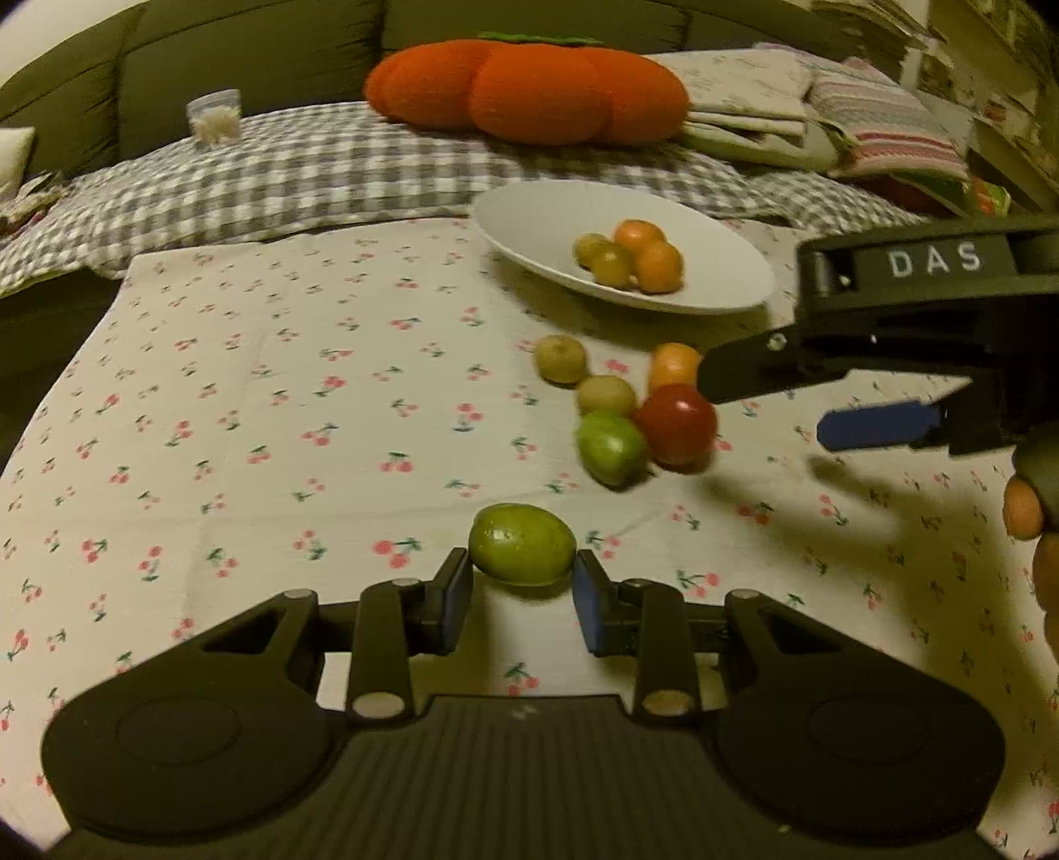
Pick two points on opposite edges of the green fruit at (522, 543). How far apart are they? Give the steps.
True size ≈ 2.4 cm
Edges: (509, 583), (535, 506)
Size in the image = √((535 − 509)² + (583 − 506)²) = 81 px
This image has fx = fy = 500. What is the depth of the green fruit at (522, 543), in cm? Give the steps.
Depth = focal length × true size ÷ size in the image = 500 × 2.4 ÷ 81 = 14.8 cm
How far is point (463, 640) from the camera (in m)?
0.152
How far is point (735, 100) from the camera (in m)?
0.507
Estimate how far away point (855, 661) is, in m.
0.061
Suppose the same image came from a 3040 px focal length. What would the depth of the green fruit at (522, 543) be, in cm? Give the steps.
Depth = focal length × true size ÷ size in the image = 3040 × 2.4 ÷ 81 = 90.1 cm
